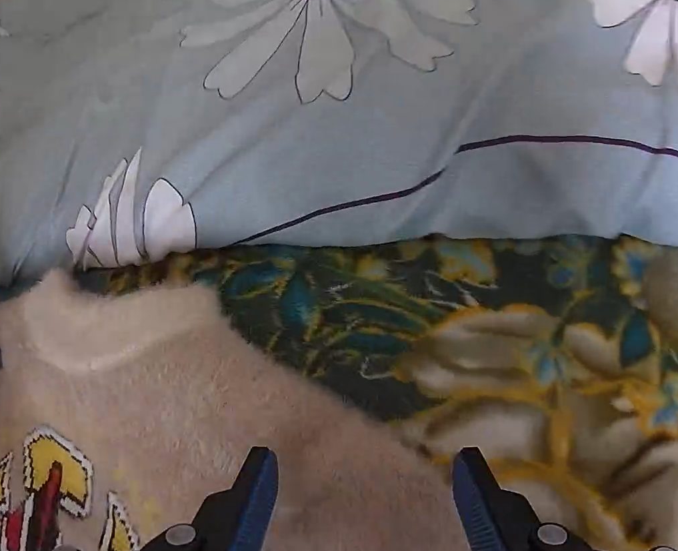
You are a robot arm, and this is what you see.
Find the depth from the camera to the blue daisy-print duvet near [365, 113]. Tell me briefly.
About 0.158 meters from the camera.
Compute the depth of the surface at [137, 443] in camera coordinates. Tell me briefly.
About 0.156 meters from the camera.
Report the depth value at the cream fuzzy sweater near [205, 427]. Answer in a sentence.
Its depth is about 0.153 meters.
